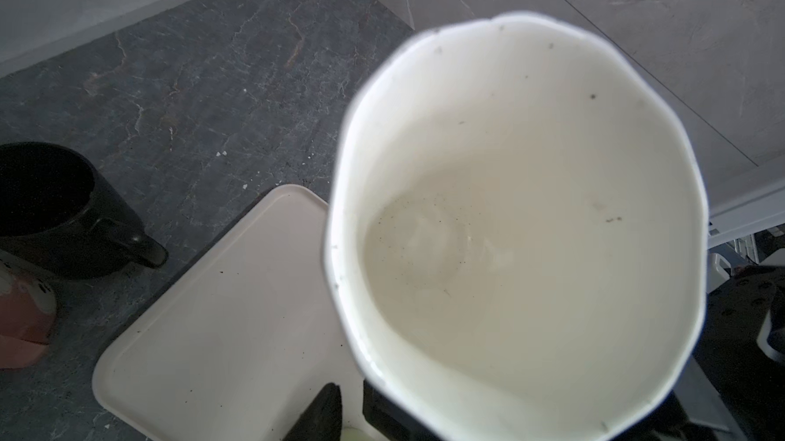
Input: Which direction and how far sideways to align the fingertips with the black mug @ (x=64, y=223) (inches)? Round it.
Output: Around 10 in left.
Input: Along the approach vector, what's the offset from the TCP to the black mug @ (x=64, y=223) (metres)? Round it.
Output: 0.15 m from the fingertips.
